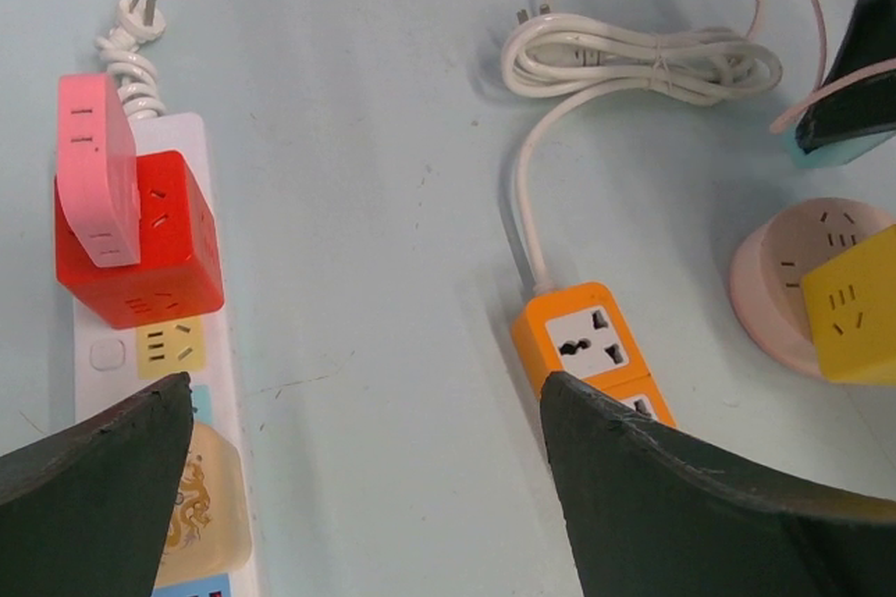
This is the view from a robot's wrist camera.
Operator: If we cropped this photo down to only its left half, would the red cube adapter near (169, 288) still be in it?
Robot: yes
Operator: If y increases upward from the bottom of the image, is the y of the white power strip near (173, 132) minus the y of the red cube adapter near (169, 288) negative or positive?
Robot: positive
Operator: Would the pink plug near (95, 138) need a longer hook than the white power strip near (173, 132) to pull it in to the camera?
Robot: no
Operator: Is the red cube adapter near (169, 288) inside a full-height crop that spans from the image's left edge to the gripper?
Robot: yes
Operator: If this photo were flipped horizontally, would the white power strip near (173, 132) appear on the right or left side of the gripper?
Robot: right
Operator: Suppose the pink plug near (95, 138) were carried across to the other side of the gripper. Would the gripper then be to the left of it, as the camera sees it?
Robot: yes
